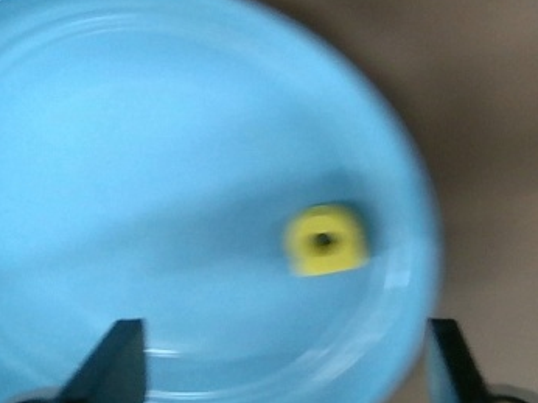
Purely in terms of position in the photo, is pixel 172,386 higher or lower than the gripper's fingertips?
lower
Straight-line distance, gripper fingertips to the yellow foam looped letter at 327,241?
~6.0 centimetres
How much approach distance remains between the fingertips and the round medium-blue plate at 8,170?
~5.9 centimetres
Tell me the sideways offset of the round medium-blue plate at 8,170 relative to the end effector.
left 10.6 centimetres
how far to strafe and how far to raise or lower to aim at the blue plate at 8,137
left 10.4 centimetres, then up 4.9 centimetres
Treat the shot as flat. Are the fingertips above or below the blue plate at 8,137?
below
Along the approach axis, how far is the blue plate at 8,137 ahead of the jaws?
~5.6 centimetres
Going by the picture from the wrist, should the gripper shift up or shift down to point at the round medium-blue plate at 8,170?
up
